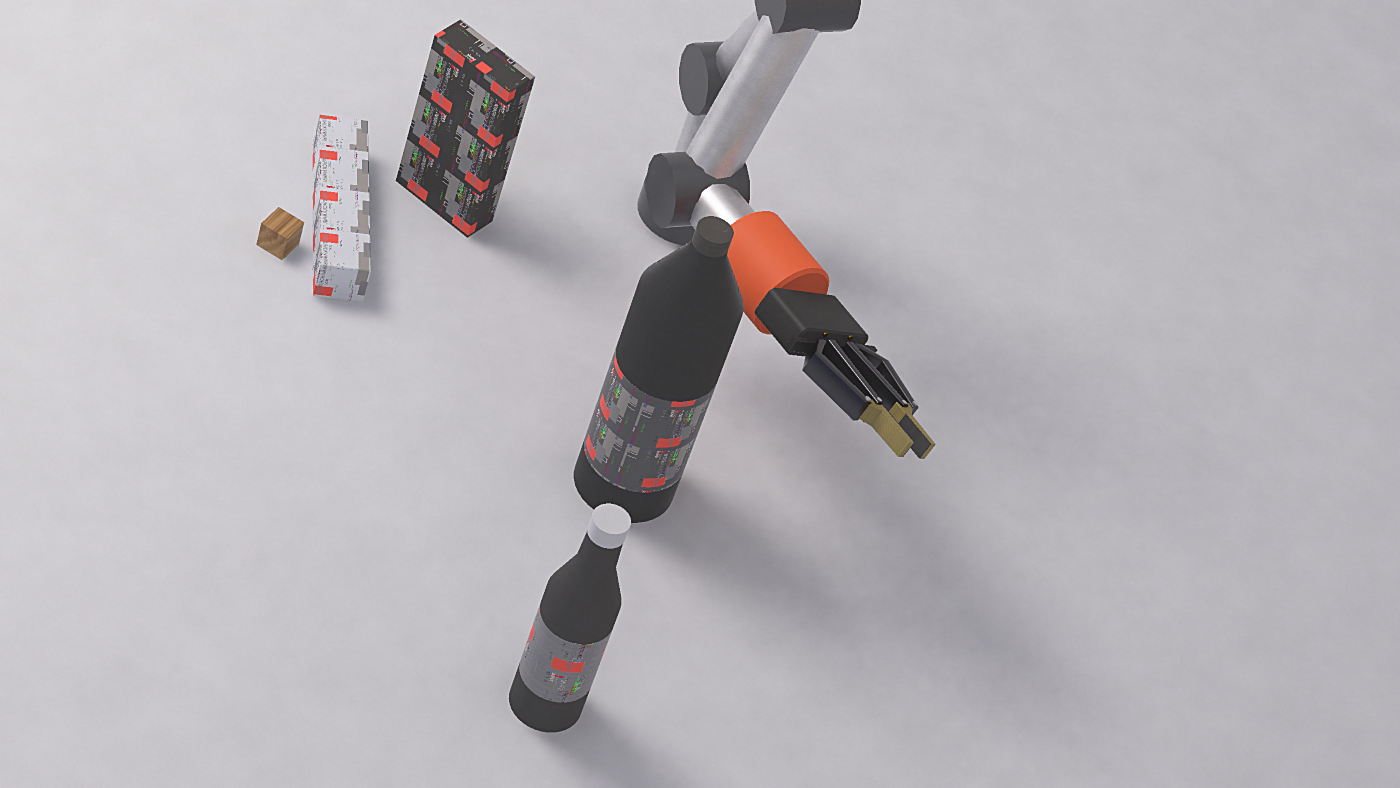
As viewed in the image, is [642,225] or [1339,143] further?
[1339,143]

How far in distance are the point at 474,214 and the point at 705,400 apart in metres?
0.36

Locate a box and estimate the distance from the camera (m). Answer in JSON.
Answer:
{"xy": [340, 208], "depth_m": 3.139}

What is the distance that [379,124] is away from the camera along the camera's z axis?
3281mm

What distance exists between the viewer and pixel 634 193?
130.10 inches

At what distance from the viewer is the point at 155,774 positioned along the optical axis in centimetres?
273.9

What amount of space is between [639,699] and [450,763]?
0.18 metres

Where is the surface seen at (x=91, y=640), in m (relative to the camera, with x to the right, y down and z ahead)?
(-0.475, 0.192, 2.809)

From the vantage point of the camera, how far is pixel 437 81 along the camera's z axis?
3.13 meters

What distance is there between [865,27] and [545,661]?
0.98 m

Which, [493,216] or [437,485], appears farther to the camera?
[493,216]

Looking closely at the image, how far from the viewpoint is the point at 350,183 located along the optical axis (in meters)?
3.16

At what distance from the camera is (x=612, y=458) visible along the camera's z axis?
298.4 cm

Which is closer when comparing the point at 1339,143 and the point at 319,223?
the point at 319,223

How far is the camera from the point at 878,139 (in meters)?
3.44

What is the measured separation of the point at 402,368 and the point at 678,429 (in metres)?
0.28

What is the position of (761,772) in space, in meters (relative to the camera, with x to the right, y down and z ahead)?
(0.049, 0.304, 2.888)

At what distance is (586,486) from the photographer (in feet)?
9.93
